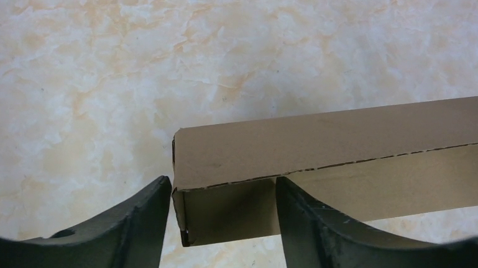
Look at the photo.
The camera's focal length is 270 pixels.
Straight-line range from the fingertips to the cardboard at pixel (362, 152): 7 centimeters.
